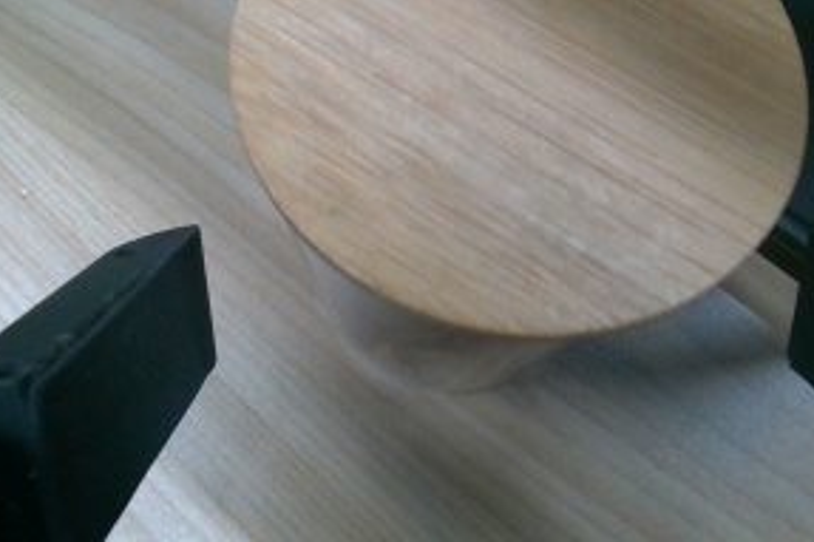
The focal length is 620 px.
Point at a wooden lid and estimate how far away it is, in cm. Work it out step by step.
Position in the image: (520, 80)
Endpoints: (236, 99), (804, 99)
Size in the image = 804 − 236 = 568 px
True size ≈ 6.5 cm
Distance from the camera = focal length × true size ÷ size in the image = 620 × 6.5 ÷ 568 = 7.1 cm
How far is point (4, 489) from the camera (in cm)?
5.4
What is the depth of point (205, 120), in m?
0.158
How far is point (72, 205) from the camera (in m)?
0.146
